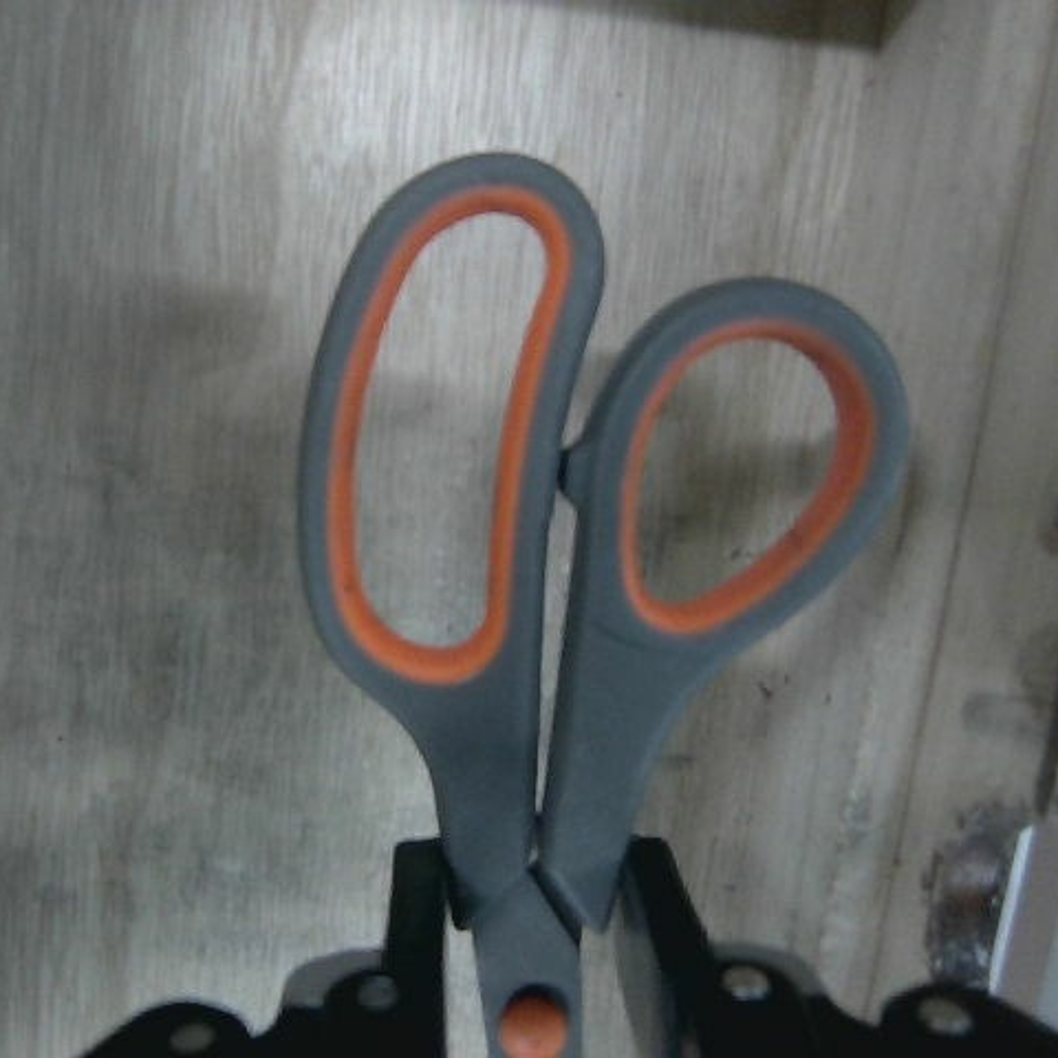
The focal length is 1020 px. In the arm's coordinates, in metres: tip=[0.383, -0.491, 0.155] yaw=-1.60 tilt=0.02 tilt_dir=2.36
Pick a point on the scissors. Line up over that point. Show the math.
Scissors: at (534, 871)
Going straight down, the gripper lands at: (530, 901)
Error right in the image ≈ 0.000 m
Error up in the image ≈ 0.012 m
Image right, in the arm's axes = (cos(yaw), sin(yaw)) = (cos(-1.60), sin(-1.60)) = (-0.029, -1.000)
Image up, in the arm's axes = (-sin(yaw), cos(yaw)) = (1.000, -0.029)
Move = error right × image right + error up × image up = 0.000 × (-0.029, -1.000) + 0.012 × (1.000, -0.029) = (0.012, 0.000) m
Target = tip + move = (0.383, -0.491) + (0.012, 0.000) = (0.395, -0.491) m
Length of the move = √(0.012² + 0.000²) = 0.012 m
Lined up to begin with (within 0.02 m)? 0.012 < 0.02, so yes
